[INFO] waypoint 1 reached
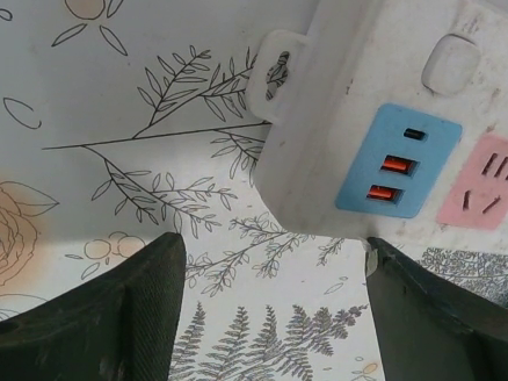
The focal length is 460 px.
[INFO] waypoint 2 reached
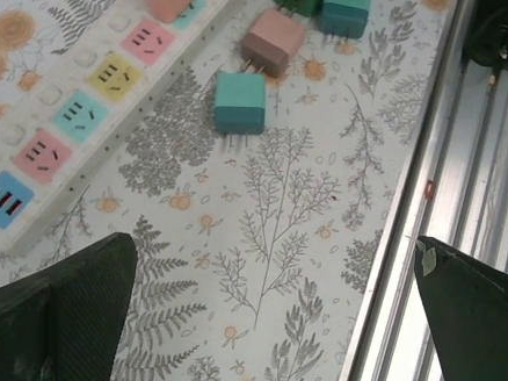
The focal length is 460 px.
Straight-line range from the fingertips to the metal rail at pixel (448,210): 27.2 centimetres.
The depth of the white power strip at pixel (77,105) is 36.0 centimetres.
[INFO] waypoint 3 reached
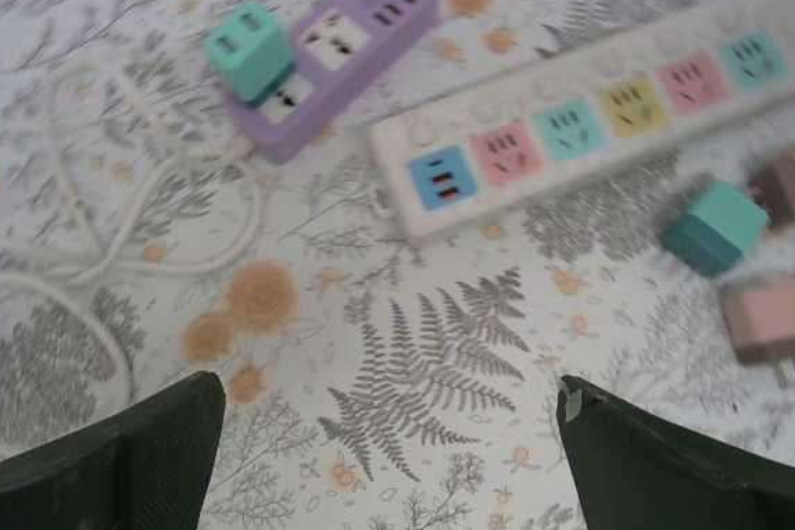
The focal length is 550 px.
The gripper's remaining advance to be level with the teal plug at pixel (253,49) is 21.6 centimetres.
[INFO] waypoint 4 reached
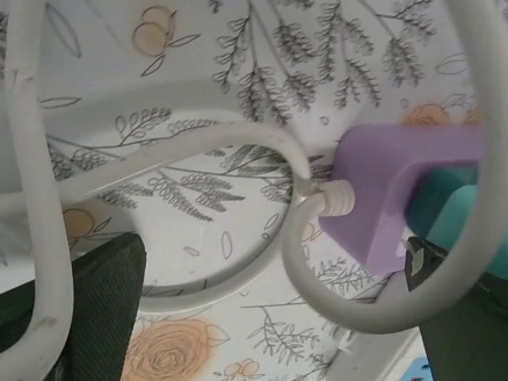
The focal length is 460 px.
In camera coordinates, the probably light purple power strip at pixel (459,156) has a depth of 16.2 centimetres.
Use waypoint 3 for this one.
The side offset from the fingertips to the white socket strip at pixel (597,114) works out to 12.7 centimetres to the right.
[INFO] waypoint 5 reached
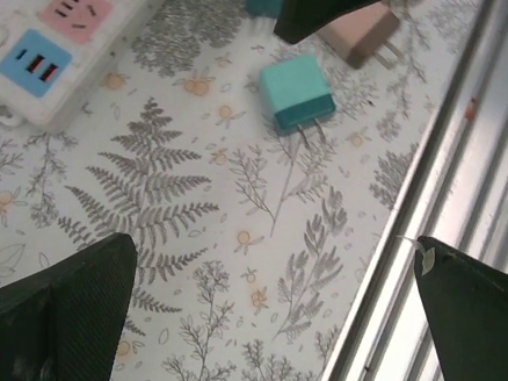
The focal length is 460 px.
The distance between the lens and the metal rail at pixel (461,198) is 33.5 centimetres.
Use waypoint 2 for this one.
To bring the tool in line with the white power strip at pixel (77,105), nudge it left.
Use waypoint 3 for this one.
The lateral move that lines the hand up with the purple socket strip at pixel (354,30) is 2.3 centimetres to the left.
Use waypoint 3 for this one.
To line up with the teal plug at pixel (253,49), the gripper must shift left.
